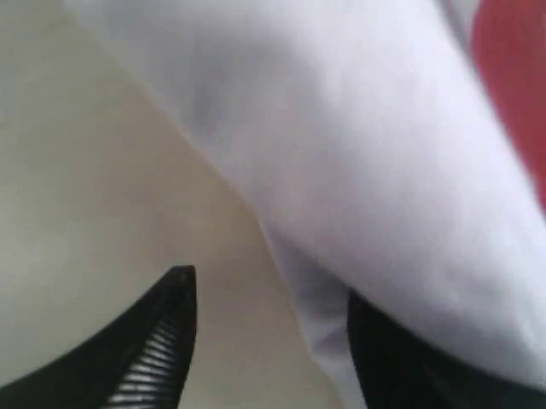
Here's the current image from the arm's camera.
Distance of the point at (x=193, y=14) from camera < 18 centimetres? Yes.
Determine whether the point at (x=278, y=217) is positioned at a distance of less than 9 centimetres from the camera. No.
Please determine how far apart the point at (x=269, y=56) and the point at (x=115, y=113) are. Estimated: 4.7 centimetres.
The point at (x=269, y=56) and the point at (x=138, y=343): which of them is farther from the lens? The point at (x=269, y=56) lies farther out.
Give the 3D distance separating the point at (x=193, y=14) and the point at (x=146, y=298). About 7.5 centimetres.
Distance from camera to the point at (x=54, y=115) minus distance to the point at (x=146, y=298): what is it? About 2.6 centimetres further away.
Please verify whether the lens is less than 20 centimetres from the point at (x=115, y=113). Yes.
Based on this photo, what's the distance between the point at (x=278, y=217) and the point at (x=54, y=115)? About 7.1 centimetres.
